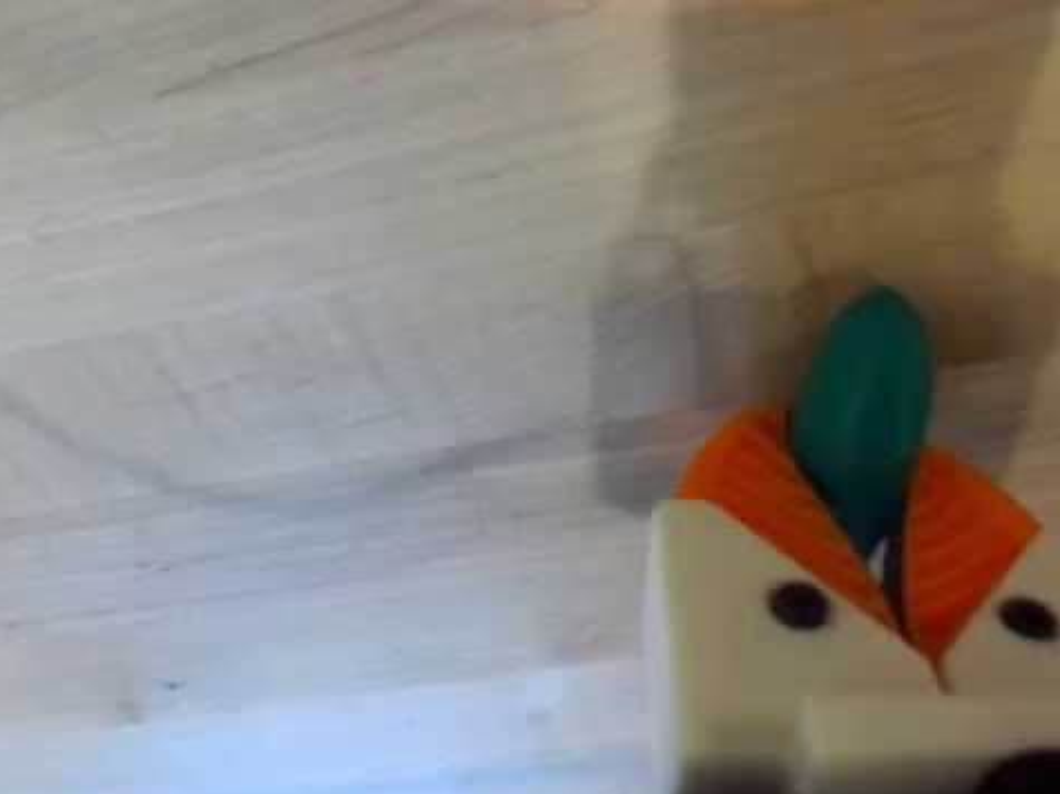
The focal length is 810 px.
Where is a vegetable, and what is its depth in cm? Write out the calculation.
Pixel: (862, 402)
Edge pixels: (793, 399), (924, 436)
Size in the image = √((924 - 793)² + (436 - 399)²) = 136 px
Actual size ≈ 2.9 cm
Distance from the camera = focal length × actual size / size in the image = 810 × 2.9 / 136 = 17.3 cm
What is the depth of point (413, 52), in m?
0.149
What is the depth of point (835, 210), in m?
0.168
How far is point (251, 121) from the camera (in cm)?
15.5
